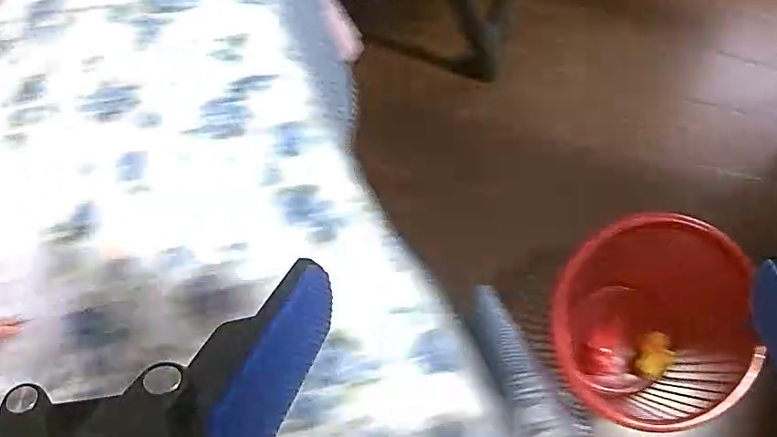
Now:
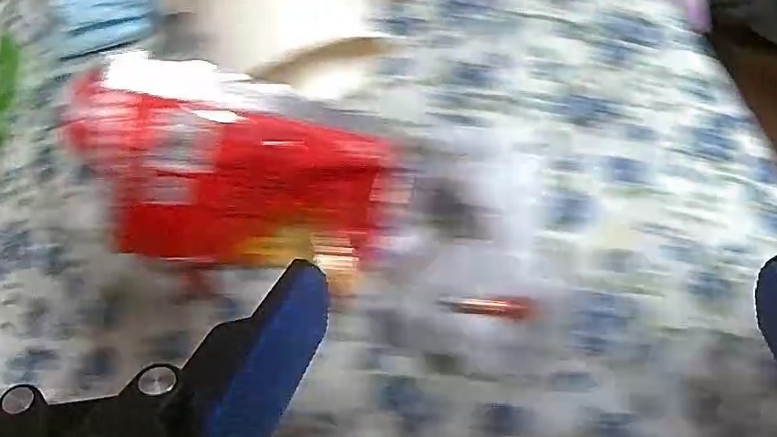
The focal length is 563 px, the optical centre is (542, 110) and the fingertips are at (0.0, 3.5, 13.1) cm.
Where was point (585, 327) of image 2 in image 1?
[73, 345]
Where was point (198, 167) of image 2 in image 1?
out of view
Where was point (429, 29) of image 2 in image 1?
[13, 48]
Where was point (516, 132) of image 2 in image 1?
[52, 142]
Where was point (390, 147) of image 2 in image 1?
out of view
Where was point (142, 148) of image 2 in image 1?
out of view
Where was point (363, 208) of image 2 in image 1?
out of view
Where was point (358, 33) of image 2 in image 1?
out of view
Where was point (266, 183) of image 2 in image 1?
out of view
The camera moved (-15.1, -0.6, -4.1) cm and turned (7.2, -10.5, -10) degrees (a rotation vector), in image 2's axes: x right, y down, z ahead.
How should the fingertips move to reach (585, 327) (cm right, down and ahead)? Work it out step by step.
Match in image 1: (73, 345)
Lens distortion: too large to triangulate
Estimated depth ≈ 18.7 cm
Right of the camera ≈ 1.5 cm
Down from the camera ≈ 7.6 cm
Offset = (right, down, depth) - fingertips = (1.5, 7.6, 18.7) - (0.0, 3.5, 13.1) = (1.5, 4.1, 5.6) cm
Between the fingers? no
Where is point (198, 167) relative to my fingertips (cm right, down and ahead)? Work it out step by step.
Match in image 1: out of view, so can't triangulate
Estimated depth ≈ 14.7 cm
Right of the camera ≈ -10.4 cm
Down from the camera ≈ 1.7 cm
Offset = (right, down, depth) - fingertips = (-10.4, 1.7, 14.7) - (0.0, 3.5, 13.1) = (-10.4, -1.8, 1.6) cm
Between the fingers? no
